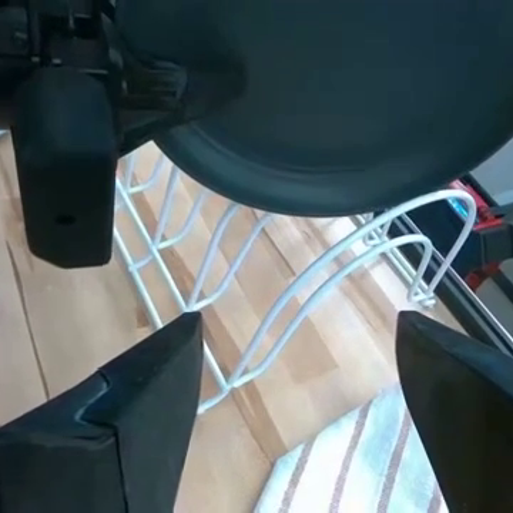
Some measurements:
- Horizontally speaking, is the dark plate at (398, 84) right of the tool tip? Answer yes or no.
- yes
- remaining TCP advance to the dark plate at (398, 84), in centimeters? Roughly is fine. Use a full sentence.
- The forward offset of the dark plate at (398, 84) from the gripper's fingertips along the approach axis is 15 centimeters.
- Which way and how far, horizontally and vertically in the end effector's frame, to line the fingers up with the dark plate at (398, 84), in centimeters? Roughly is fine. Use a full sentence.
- It's 5 centimeters right and 5 centimeters up in the gripper's frame.
